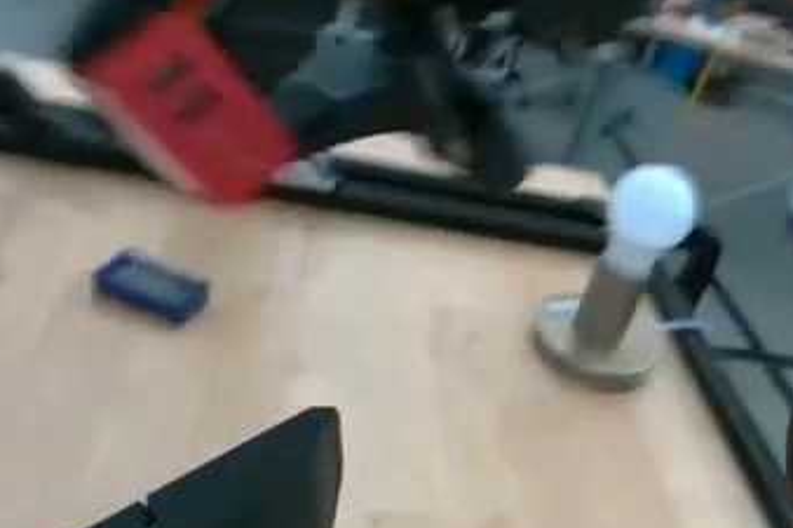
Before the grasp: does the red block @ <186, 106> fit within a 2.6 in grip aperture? yes
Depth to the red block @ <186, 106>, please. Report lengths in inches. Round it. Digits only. 8
